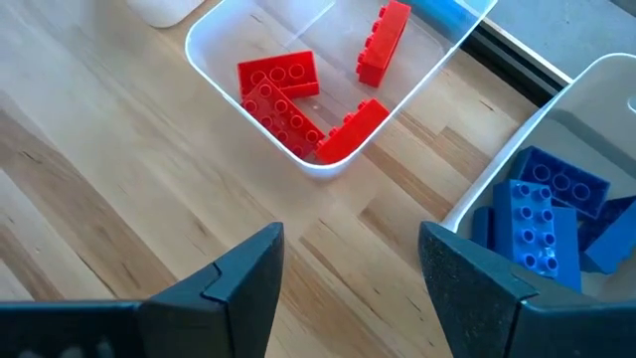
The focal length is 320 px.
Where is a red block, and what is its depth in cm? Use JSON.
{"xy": [374, 59], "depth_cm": 26.2}
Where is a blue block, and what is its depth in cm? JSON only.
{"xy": [522, 199], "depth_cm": 22.6}
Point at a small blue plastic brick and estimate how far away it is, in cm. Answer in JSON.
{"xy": [579, 189], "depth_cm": 24.9}
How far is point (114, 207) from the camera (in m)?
0.269
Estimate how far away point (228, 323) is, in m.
0.061
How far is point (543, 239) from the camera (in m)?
0.214
